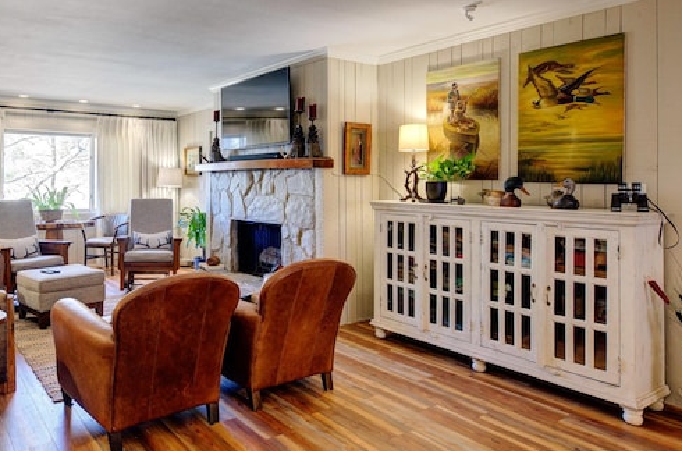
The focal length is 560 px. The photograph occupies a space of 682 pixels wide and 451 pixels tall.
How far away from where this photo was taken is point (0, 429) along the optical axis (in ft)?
9.88

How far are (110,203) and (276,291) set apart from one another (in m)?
6.22

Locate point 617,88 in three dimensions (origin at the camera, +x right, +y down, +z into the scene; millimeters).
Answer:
(1659, -823, 3312)

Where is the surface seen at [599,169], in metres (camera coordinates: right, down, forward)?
(1.60, -0.35, 3.40)

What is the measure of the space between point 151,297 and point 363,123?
305 centimetres

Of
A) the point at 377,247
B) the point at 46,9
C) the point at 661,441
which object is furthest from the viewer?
the point at 377,247

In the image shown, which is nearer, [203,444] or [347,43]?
[203,444]

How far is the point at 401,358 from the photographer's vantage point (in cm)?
410

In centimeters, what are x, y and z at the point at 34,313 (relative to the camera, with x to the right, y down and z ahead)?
(-287, 84, 548)

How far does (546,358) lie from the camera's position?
3297 millimetres

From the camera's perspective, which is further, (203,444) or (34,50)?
(34,50)

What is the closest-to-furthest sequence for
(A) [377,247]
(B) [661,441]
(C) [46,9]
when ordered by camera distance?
(B) [661,441] → (C) [46,9] → (A) [377,247]

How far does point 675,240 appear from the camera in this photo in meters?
3.06

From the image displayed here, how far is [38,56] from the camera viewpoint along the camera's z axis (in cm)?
529

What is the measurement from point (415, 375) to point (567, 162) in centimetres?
172

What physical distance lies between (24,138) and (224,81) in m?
3.51

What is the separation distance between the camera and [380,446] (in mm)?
2709

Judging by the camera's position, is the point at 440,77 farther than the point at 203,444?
Yes

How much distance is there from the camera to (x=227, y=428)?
2.95 meters

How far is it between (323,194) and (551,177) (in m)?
1.98

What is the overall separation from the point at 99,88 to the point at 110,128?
158 cm

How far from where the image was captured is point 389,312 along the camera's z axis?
4.52m

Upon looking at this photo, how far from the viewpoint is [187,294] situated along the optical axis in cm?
265
